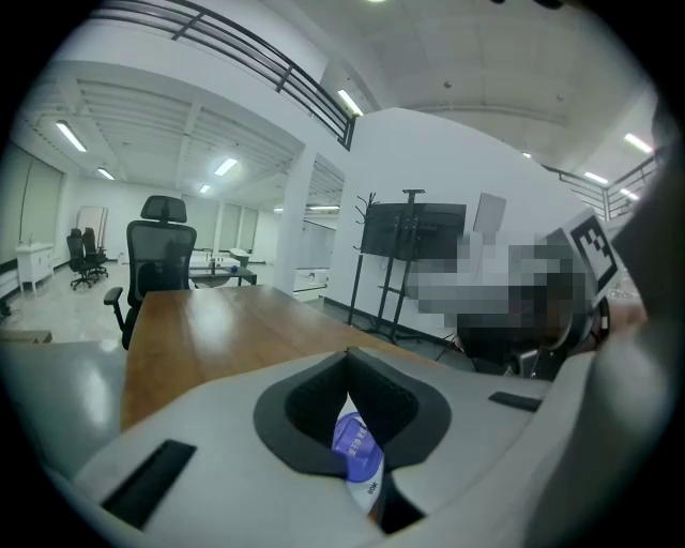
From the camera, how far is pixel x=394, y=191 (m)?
2.15m
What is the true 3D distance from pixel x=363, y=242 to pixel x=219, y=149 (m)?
3.12m
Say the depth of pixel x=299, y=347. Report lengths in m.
0.38m
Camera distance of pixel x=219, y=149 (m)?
2.07m
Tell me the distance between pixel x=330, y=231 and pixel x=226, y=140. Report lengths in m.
2.60m
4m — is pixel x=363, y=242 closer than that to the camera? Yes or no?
yes
